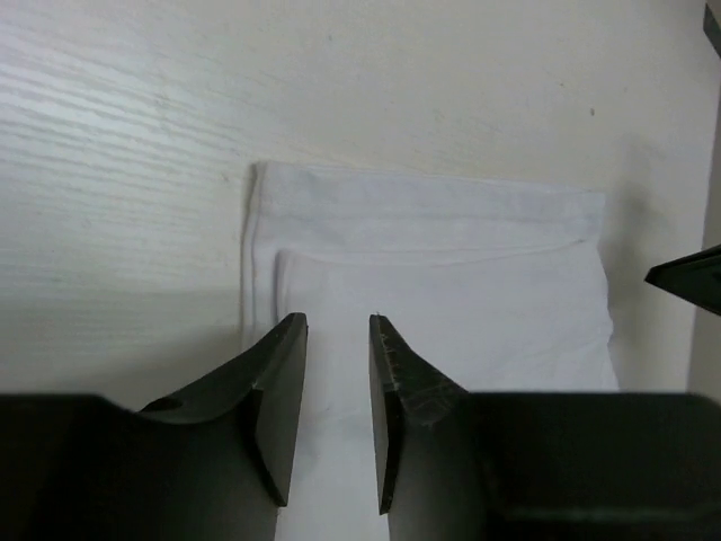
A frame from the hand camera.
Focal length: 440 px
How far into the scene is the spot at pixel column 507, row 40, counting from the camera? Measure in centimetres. about 27.9 cm
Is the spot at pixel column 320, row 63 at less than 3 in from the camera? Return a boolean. false
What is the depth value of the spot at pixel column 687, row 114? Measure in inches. about 20.5 in
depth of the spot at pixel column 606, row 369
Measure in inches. about 14.4 in
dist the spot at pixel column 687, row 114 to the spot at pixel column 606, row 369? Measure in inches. about 14.3 in
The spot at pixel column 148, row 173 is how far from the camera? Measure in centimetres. about 15.3 cm
